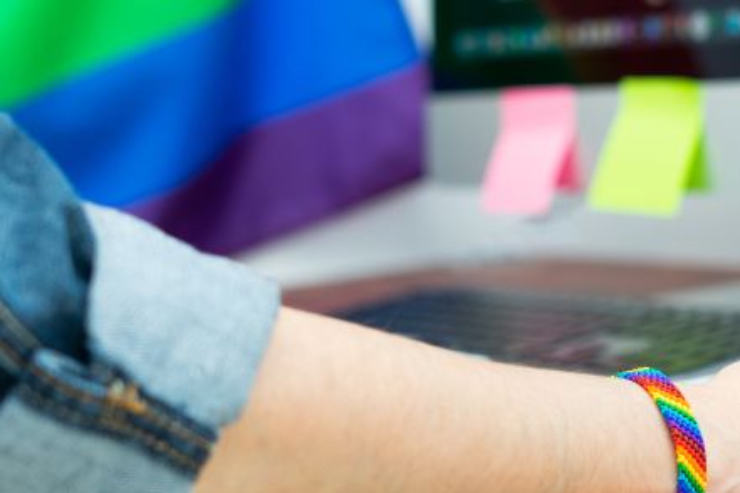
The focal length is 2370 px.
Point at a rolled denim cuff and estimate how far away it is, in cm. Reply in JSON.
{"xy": [177, 317], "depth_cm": 81.6}
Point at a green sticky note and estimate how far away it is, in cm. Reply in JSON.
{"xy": [651, 150], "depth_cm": 142.3}
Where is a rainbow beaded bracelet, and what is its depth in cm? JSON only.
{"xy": [683, 450], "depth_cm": 92.3}
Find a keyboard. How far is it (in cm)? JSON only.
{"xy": [583, 329], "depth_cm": 130.6}
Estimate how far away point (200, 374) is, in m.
0.81
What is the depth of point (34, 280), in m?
0.81
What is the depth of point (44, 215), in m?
0.82
